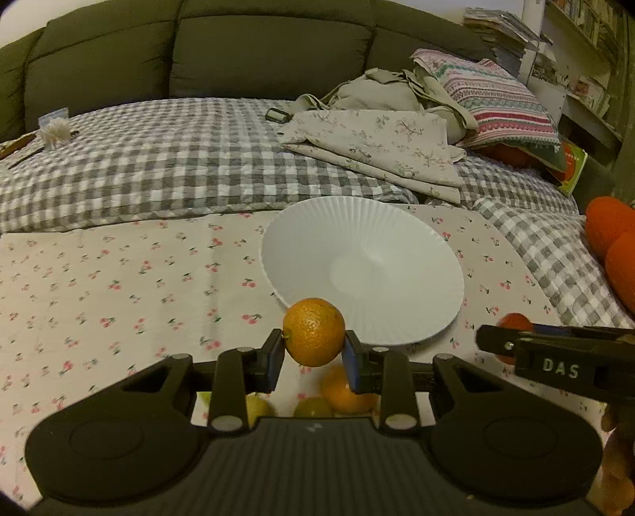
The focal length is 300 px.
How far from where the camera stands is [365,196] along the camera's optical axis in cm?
41.1

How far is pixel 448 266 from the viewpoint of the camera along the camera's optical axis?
30.3 cm

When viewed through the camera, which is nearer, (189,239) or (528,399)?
(528,399)

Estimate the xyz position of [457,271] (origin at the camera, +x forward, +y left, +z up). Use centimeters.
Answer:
(29.4, -15.6, -0.5)

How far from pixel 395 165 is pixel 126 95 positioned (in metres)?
0.78

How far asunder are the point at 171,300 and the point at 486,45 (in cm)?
132.2

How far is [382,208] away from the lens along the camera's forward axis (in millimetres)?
365

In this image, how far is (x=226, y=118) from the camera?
0.55m

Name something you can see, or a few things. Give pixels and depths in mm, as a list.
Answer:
- cherry-print cloth (119, 286): 271 mm
- white plate (397, 318): 267 mm
- orange (314, 332): 139 mm

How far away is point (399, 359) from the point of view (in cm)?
9.4

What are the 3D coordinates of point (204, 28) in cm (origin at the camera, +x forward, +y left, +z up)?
(60.9, 31.8, 69.8)

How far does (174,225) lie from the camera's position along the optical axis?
13.72 inches

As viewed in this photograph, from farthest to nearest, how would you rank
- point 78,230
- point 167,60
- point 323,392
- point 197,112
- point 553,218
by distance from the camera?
point 167,60
point 197,112
point 553,218
point 78,230
point 323,392

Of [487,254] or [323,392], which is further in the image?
[487,254]

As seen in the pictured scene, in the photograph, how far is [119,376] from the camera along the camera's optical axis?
203 millimetres

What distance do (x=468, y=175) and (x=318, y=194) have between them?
309 millimetres

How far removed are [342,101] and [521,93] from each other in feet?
1.54

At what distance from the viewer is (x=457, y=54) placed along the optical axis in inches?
29.35
